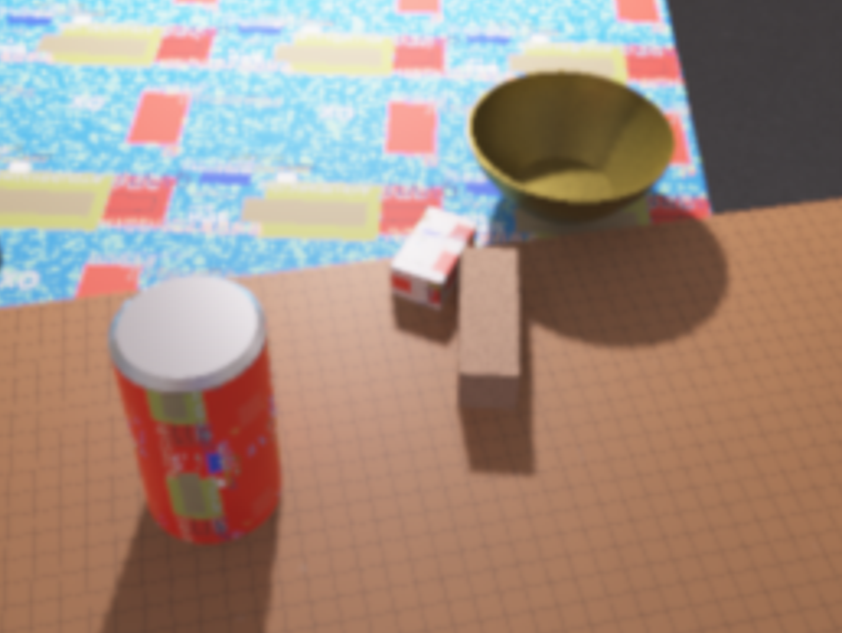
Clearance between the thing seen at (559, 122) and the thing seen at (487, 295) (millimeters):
30
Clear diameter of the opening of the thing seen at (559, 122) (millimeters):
125
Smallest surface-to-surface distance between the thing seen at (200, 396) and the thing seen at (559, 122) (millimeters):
201
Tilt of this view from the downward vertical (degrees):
43
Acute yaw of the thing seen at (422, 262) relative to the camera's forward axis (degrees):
23
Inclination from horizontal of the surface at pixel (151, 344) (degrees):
0
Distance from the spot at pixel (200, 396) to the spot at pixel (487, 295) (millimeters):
210
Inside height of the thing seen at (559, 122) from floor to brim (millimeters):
47
